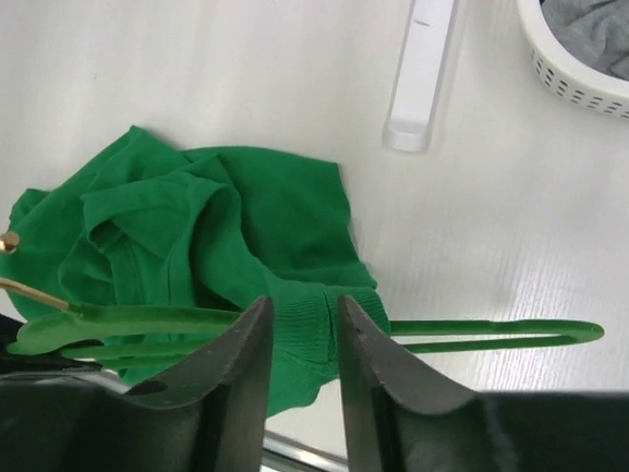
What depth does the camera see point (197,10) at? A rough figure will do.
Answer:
397 millimetres
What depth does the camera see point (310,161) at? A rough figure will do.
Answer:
351 millimetres
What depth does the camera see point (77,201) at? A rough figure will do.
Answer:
386 millimetres
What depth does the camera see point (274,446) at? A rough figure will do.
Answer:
356 millimetres
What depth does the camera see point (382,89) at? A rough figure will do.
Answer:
349 millimetres
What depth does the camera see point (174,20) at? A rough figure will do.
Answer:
402 millimetres
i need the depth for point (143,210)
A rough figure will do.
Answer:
363 millimetres
